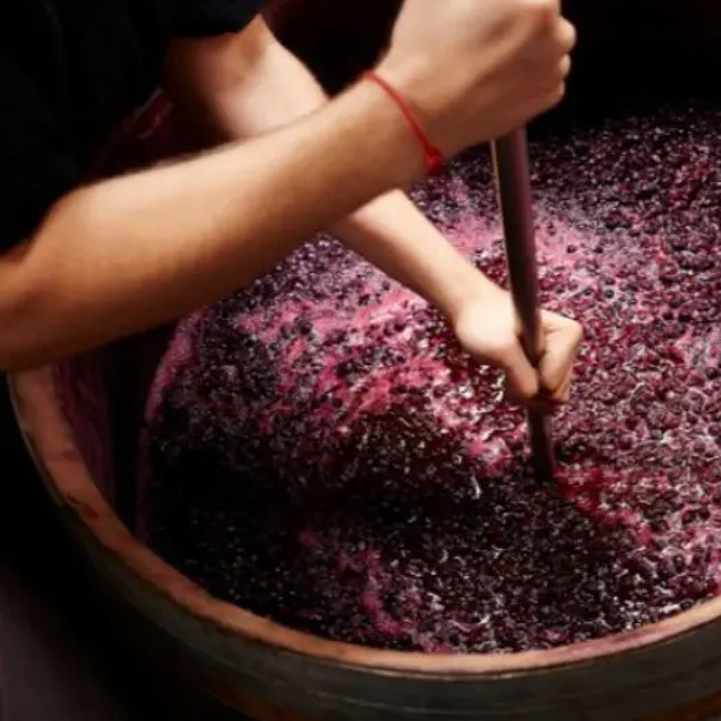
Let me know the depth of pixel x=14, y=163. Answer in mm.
around 1013 mm
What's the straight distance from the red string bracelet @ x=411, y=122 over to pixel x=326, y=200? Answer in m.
around 0.063 m
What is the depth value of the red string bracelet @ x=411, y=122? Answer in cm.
around 99.1 cm
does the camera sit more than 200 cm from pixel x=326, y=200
no
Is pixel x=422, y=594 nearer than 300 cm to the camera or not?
yes
